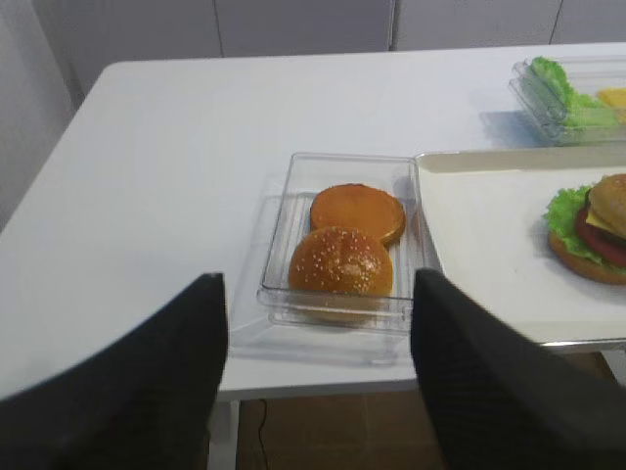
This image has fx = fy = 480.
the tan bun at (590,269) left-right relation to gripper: Right
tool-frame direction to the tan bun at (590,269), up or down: Down
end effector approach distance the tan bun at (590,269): 0.273 metres
